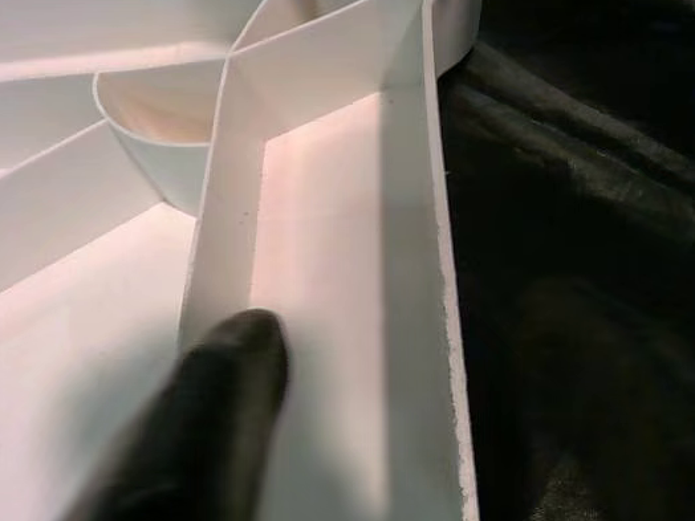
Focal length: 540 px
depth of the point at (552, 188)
6.1 inches
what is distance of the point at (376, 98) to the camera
7.2 inches
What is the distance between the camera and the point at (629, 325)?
3.1 inches
